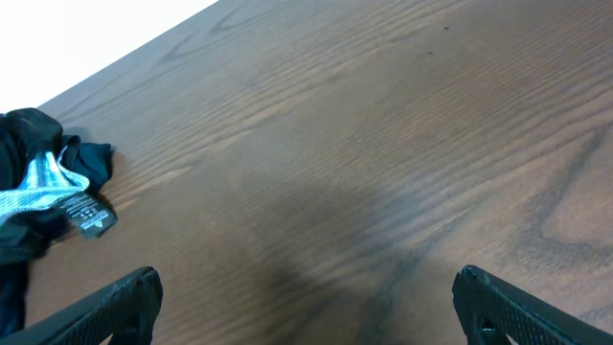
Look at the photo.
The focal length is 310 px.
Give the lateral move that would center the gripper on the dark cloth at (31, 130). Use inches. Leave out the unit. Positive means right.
-11.5
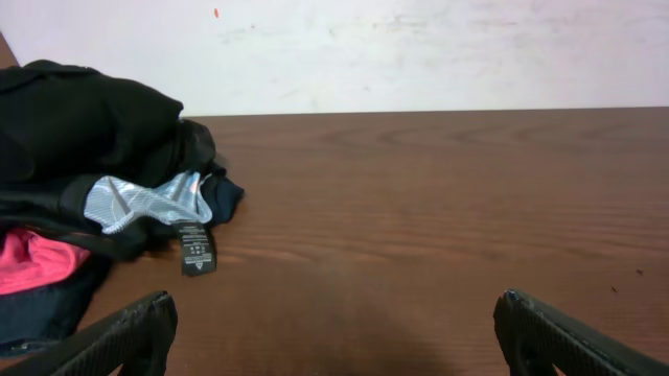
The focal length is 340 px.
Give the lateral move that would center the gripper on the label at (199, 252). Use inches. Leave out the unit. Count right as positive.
-4.8
